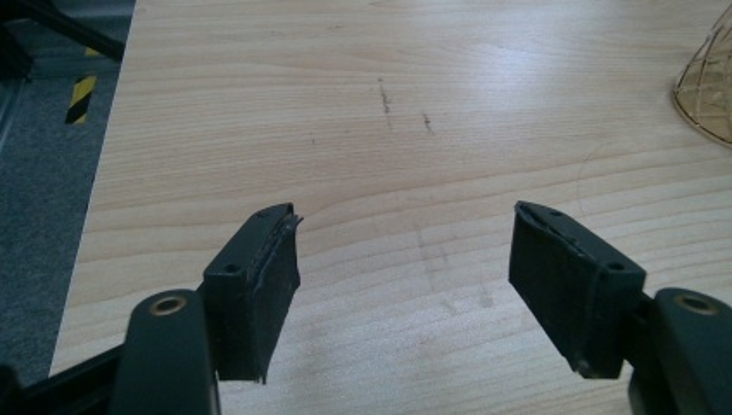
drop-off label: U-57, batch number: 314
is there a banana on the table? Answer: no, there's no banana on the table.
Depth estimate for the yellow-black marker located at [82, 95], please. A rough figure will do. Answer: 95 cm.
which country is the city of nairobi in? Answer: nairobi is in kenya.
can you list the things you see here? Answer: there's a wooden table, black gripper fingers, a woven-looking basket at the edge, grey carpet and yellow and black striped tape.
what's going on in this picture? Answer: a black two-fingered gripper is held open over a light wooden table with nothing between its fingers.
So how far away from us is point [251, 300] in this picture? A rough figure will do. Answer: 7 cm.
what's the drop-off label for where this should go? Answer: the drop-off label is U-57.
